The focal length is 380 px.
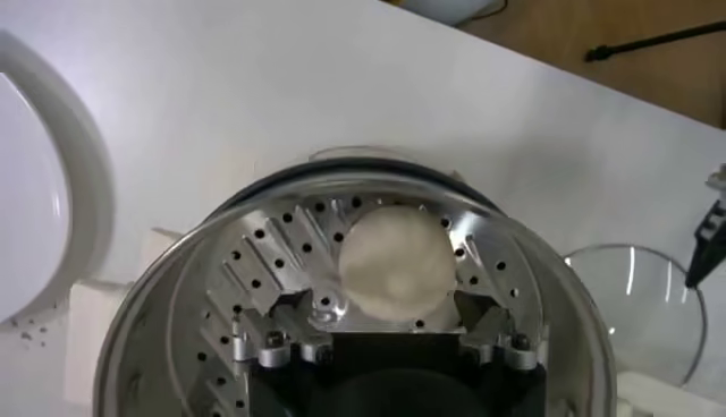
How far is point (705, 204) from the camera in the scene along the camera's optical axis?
0.450 metres

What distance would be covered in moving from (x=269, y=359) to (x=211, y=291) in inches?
5.74

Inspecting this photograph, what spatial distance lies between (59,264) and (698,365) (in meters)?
0.778

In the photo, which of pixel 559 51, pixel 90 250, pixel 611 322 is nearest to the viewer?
pixel 90 250

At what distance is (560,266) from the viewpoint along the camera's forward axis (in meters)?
0.195

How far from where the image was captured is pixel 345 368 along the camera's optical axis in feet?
0.470

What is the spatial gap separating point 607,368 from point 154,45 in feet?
1.453

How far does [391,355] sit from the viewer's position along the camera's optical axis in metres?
0.152

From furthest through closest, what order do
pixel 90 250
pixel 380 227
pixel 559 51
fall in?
pixel 559 51
pixel 90 250
pixel 380 227

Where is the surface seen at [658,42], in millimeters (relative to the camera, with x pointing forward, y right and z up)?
(1065, 832, 487)

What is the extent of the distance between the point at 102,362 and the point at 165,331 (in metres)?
0.076

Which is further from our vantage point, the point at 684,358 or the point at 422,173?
the point at 684,358

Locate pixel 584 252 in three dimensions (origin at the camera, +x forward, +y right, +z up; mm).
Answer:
(449, 262, -47)

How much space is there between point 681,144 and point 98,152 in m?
0.637

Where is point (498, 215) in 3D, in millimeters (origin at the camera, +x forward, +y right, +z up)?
(186, 65, -1)

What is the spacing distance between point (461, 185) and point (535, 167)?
0.891 ft

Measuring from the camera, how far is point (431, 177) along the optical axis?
0.624 feet

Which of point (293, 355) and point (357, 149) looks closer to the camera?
point (293, 355)

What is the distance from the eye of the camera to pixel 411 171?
0.191 metres

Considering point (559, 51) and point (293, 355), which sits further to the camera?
point (559, 51)

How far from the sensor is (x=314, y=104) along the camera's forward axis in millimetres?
381

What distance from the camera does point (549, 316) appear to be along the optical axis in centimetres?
27.0

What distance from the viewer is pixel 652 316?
48.0 centimetres
